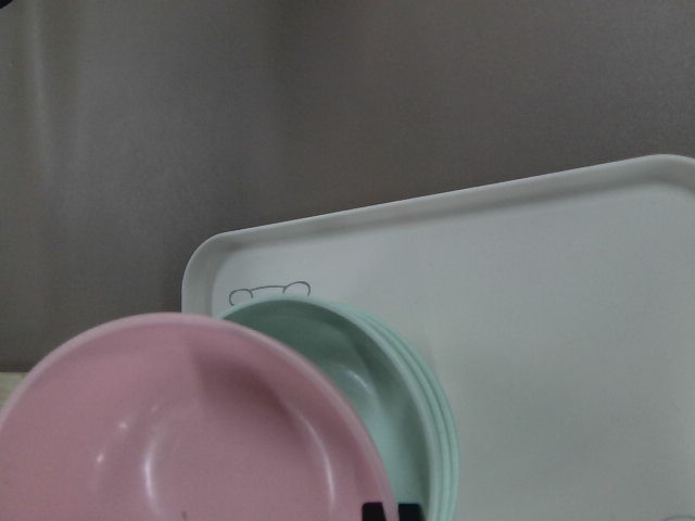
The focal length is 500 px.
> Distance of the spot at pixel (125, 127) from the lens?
~394 millimeters
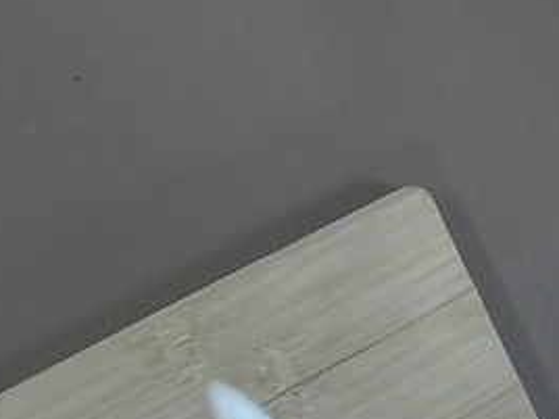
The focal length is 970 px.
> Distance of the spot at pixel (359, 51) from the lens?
~293 millimeters
